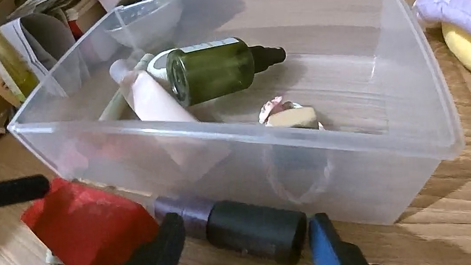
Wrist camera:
farther from camera: the black-capped purple bottle at [249, 232] or the green bottle at [214, 72]? Tell me briefly.

My answer is the green bottle.

Jaw opening for the green bottle at [214, 72]? Tell me briefly.

Somewhere near 3.8 cm.

i need the depth for the pink tube at [158, 101]
Tell me briefly.

19.5 cm from the camera.

Where along the depth axis is the red box at [88, 225], counting from the camera? Tell me briefly.

Close to 13.5 cm.

